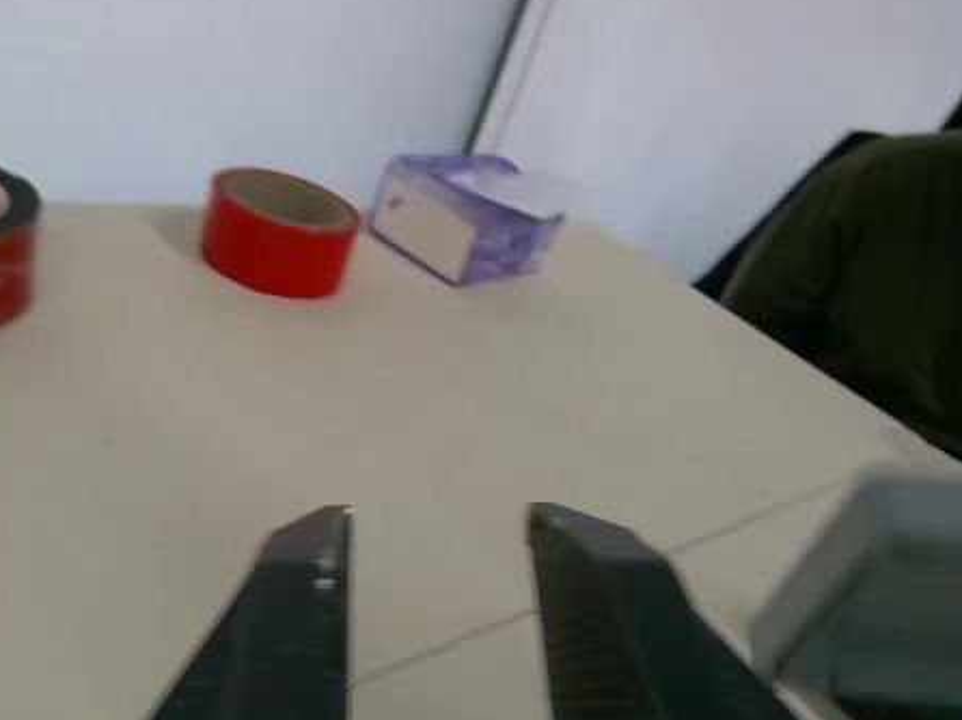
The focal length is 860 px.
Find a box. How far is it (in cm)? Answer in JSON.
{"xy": [471, 218], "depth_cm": 59.3}
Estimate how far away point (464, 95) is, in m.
0.967
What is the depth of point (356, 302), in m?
0.542
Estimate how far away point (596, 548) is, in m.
0.080
